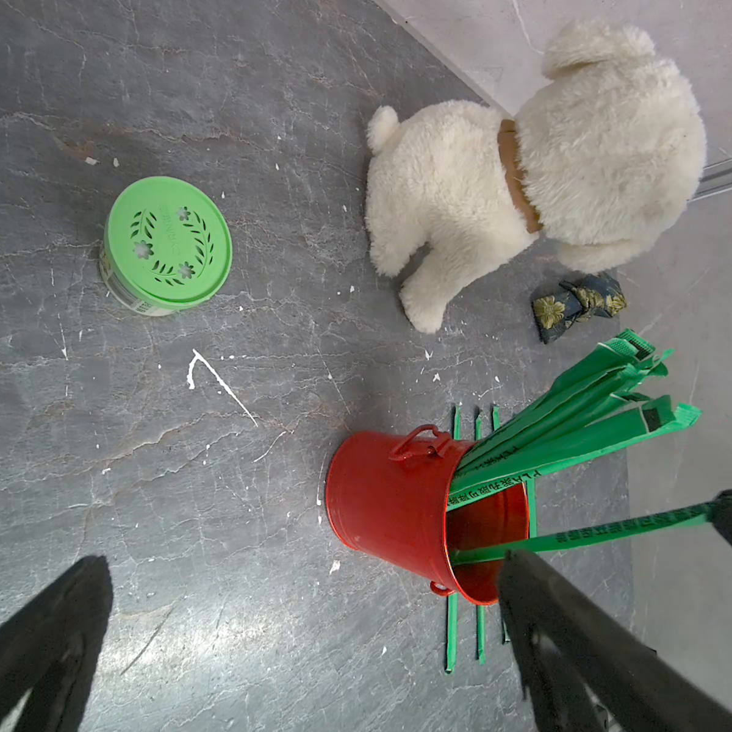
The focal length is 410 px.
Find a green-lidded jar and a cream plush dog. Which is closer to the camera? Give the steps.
Green-lidded jar: pixel (168, 237), depth ≈ 22.2 cm
Cream plush dog: pixel (602, 146), depth ≈ 25.9 cm
Depths: 22.2 < 25.9
Closer: green-lidded jar
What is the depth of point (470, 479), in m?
0.239
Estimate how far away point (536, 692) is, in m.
0.083
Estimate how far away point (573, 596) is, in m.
0.076
